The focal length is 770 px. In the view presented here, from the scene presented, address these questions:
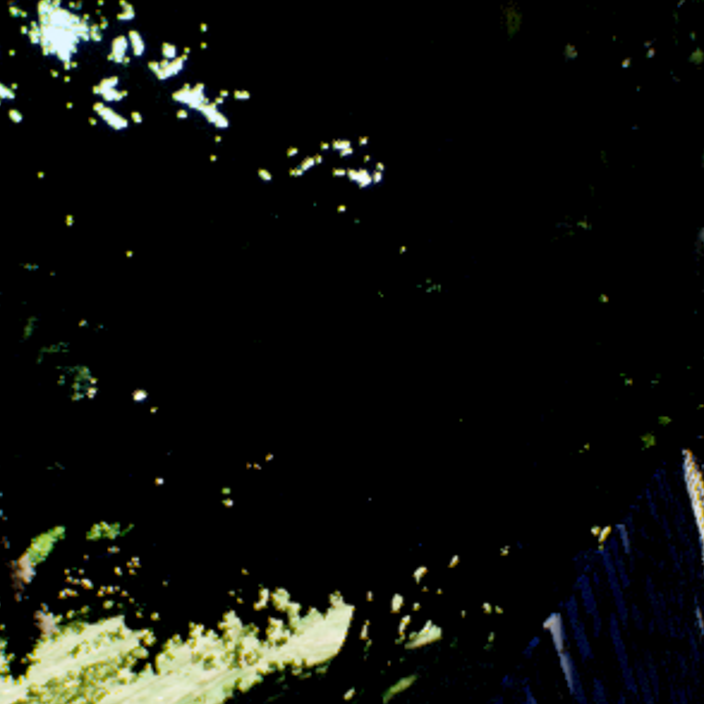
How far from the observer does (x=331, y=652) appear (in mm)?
7529

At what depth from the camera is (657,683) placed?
9.95ft

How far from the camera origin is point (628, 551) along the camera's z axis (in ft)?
10.6

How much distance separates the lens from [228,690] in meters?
7.31

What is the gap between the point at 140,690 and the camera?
27.9ft

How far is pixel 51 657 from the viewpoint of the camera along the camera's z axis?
41.8ft

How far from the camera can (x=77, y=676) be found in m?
10.1

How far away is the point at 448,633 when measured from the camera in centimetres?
344

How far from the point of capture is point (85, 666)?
10.6 m
